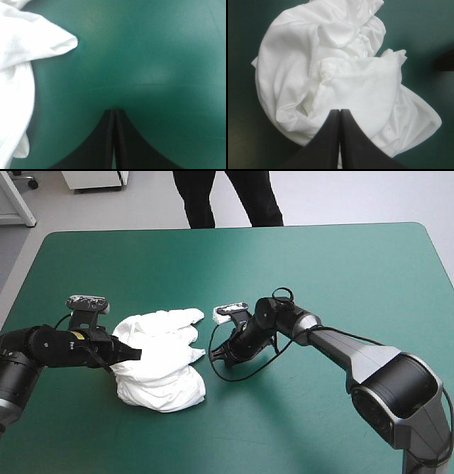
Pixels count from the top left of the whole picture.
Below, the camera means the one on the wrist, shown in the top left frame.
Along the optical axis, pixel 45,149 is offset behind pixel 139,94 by 3.8 cm.
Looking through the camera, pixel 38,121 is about 15.1 cm away.
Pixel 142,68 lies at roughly 11.0 cm from the camera.
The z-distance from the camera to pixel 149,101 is 11.2 cm.
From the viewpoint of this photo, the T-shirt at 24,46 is 13.1 cm away.
